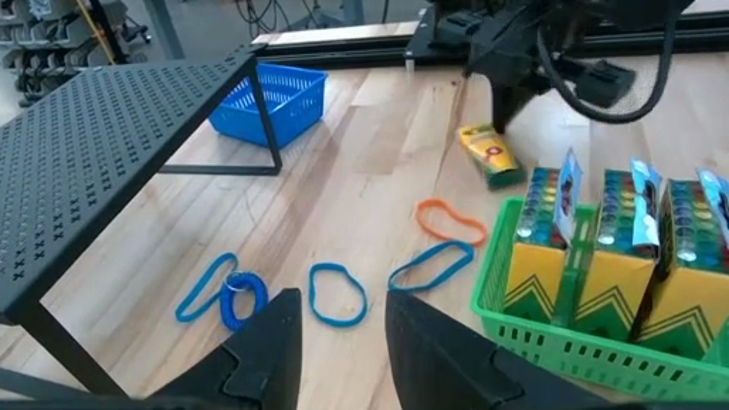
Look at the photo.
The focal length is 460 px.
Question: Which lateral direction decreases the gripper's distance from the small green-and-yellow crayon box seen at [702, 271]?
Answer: Right.

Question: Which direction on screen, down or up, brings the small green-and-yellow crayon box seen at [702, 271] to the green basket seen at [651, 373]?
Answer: Down.

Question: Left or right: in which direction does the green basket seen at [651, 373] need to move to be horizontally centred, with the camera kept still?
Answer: Left.

